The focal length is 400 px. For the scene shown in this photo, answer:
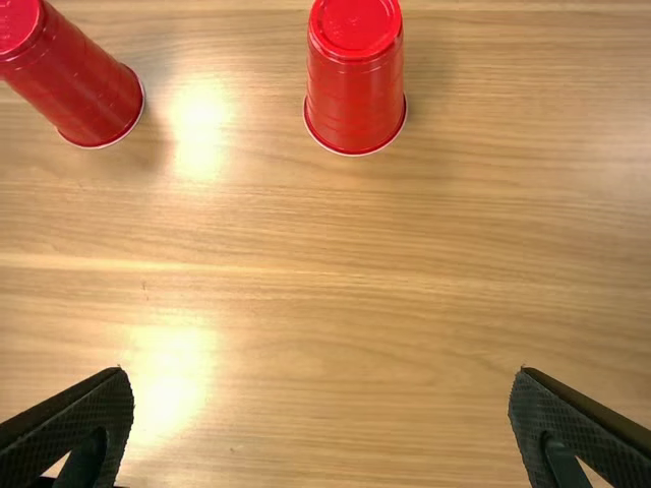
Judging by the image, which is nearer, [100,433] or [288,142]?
[100,433]

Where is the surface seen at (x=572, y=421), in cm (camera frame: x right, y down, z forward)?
(4.6, 3.2, 7.2)

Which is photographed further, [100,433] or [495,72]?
[495,72]

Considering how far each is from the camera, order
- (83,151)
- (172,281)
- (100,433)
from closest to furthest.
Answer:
(100,433) < (172,281) < (83,151)

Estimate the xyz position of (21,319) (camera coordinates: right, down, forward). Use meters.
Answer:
(-0.272, 0.068, 0.357)

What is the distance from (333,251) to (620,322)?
243 millimetres

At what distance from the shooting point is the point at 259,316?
34.1 centimetres

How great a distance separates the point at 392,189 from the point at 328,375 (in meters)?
0.171

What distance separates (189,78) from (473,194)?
294mm

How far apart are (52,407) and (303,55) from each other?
38.3 cm

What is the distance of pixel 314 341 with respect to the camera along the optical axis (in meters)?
0.334

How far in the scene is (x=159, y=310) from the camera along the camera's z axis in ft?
1.146

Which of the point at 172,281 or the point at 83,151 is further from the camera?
the point at 83,151

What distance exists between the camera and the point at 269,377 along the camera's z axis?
0.331m

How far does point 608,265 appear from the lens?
1.073 ft

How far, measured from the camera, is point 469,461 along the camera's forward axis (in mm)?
308

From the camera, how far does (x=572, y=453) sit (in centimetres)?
7.5

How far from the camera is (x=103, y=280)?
0.359 m

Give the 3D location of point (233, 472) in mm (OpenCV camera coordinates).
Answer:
(-70, 185, 320)

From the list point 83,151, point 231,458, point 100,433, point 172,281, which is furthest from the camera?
point 83,151

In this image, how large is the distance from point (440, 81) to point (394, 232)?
0.501 feet

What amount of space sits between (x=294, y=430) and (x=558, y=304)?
24.2 centimetres

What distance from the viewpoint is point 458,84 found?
368 millimetres
